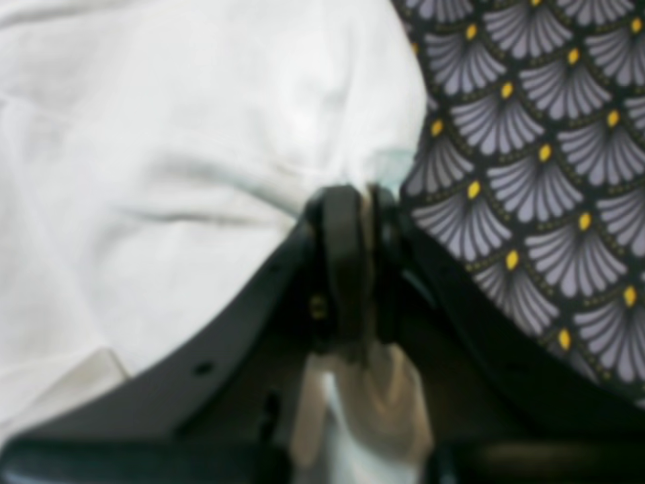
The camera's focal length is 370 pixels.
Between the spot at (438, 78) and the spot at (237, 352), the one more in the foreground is the spot at (237, 352).
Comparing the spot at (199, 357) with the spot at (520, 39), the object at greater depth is the spot at (520, 39).
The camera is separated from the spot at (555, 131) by 11.3cm.
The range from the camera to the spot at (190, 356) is 6.5cm.
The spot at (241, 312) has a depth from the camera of 7.5cm.
